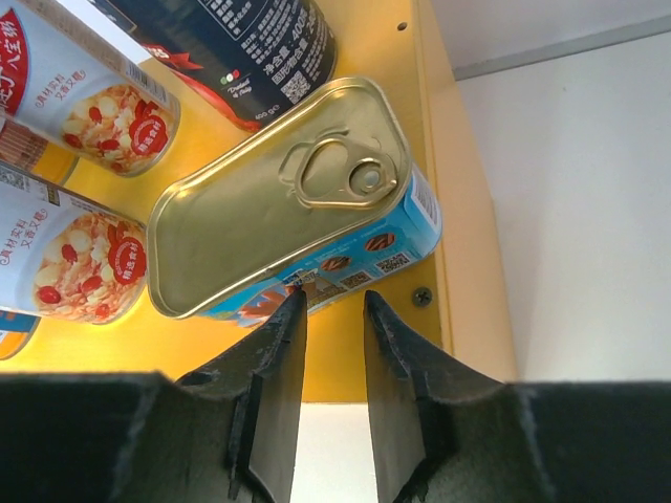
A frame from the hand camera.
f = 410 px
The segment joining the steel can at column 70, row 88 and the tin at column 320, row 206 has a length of 6 inches.
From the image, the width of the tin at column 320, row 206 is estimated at 3 inches.
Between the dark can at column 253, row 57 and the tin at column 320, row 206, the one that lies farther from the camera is the dark can.
